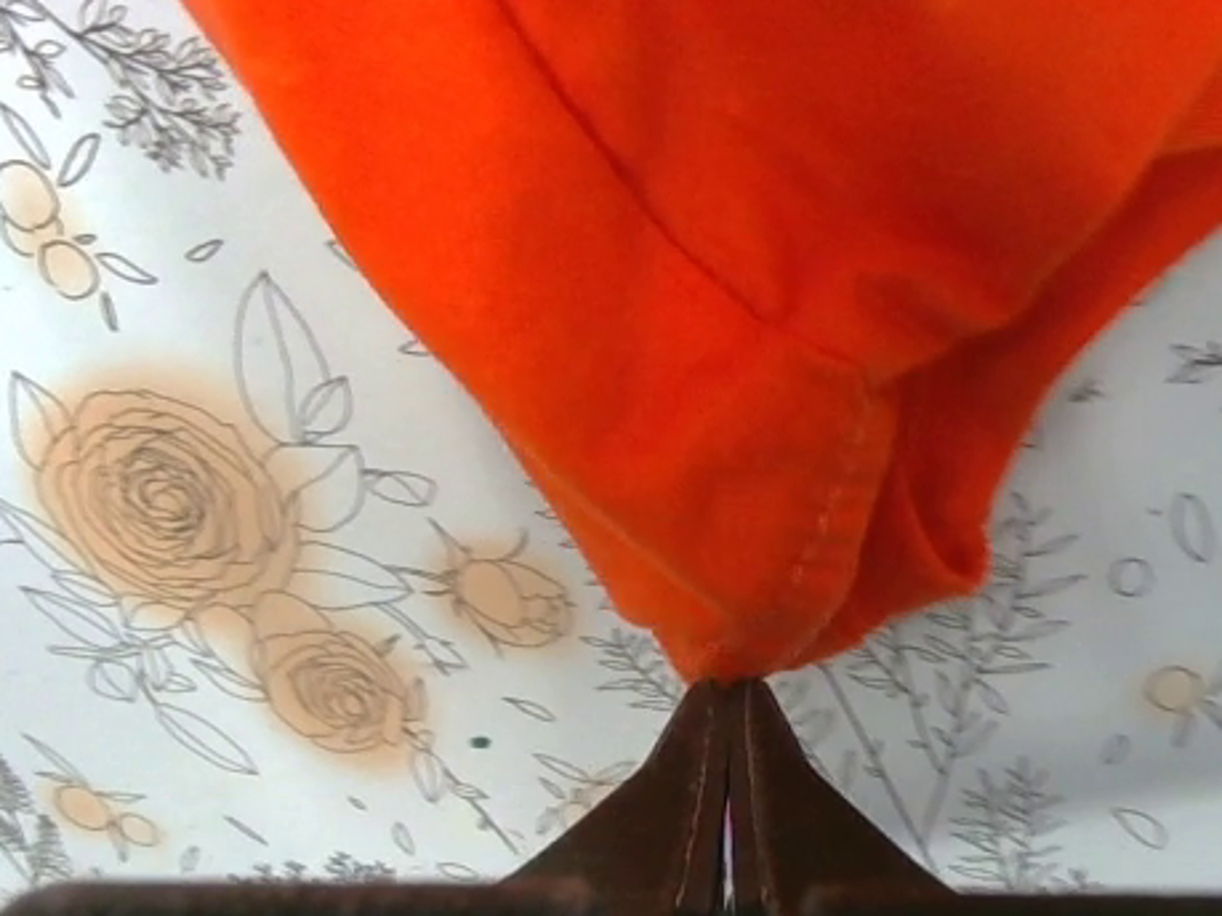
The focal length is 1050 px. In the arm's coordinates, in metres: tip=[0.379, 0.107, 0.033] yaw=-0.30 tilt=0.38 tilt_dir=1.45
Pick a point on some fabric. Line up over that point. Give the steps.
Fabric: at (757, 198)
Where the gripper would land: (738, 617)
Error right in the picture ≈ 0.004 m
Error up in the picture ≈ 0.068 m
Picture right, in the arm's axes = (cos(yaw), sin(yaw)) = (cos(-0.30), sin(-0.30)) = (0.955, -0.296)
Picture up, in the arm's axes = (-sin(yaw), cos(yaw)) = (0.296, 0.955)
Move = error right * picture right + error up * picture up = 0.004 * (0.955, -0.296) + 0.068 * (0.296, 0.955) = (0.024, 0.064) m
Goal = tip + move = (0.379, 0.107) + (0.024, 0.064) = (0.403, 0.171) m
Length of the move = sqrt(0.024^2 + 0.064^2) = 0.068 m
Lined up already (within 0.02 m)? 0.068 >= 0.02, so no
